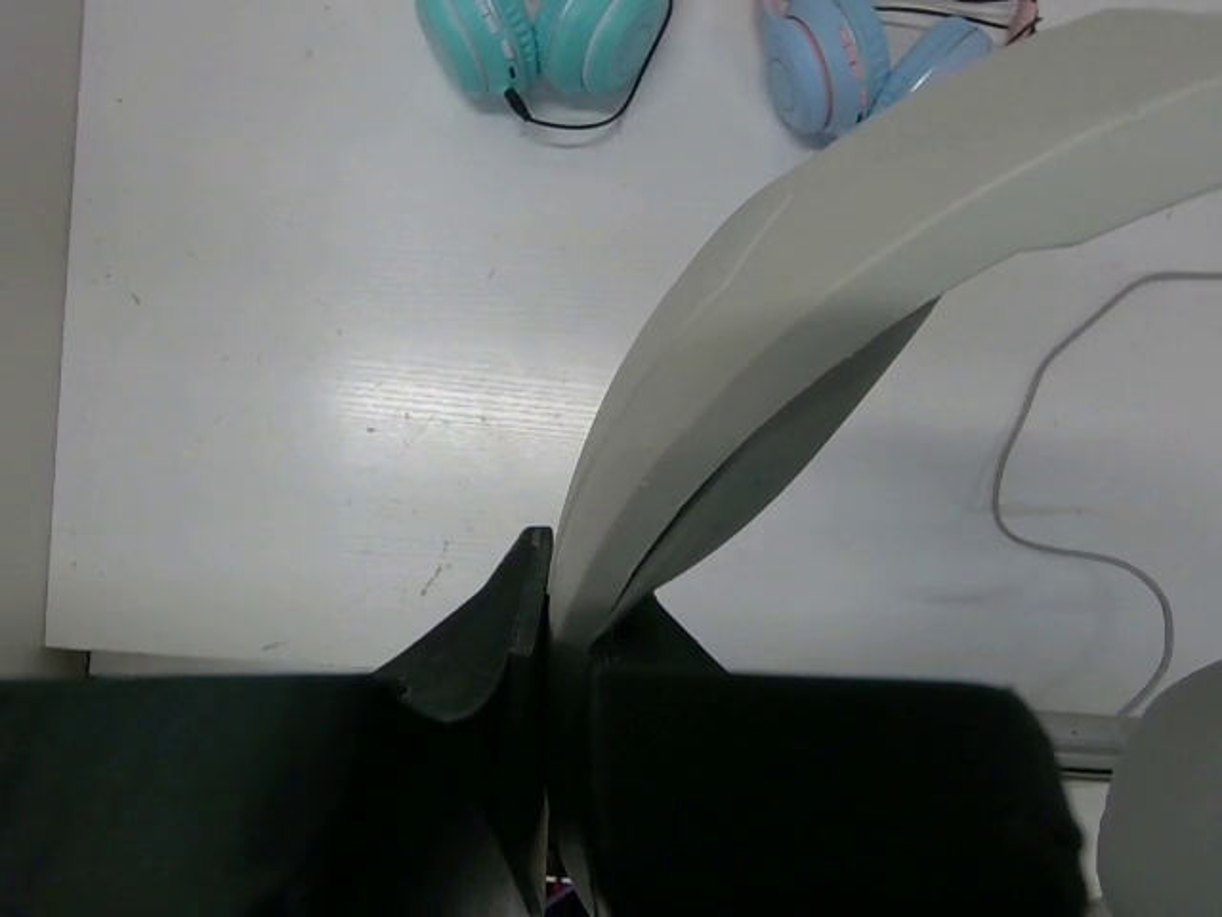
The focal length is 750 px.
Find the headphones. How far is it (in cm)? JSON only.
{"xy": [587, 46], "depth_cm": 44.2}
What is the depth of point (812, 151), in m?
0.505
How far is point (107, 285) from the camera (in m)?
0.504
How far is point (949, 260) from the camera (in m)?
0.068
